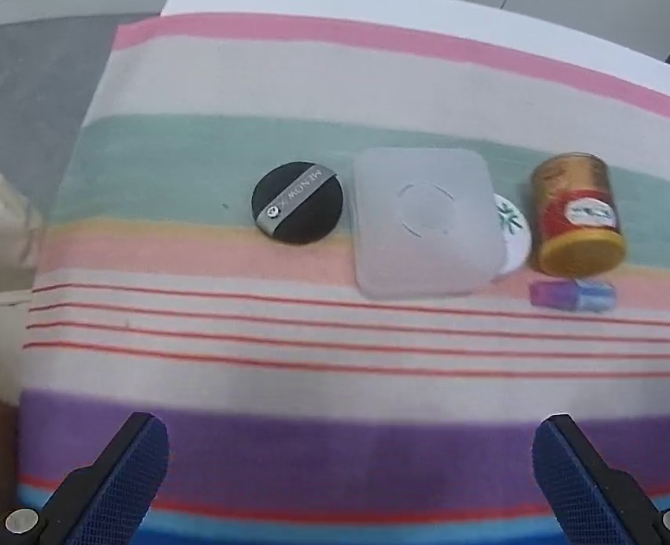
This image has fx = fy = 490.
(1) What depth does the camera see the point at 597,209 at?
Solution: Approximately 9.9 in.
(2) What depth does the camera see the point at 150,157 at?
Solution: Approximately 11.8 in.
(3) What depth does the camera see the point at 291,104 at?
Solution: Approximately 12.8 in.
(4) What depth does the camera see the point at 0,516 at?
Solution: Approximately 8.0 in.
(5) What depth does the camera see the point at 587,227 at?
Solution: Approximately 9.8 in.
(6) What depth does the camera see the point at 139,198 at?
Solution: Approximately 11.3 in.
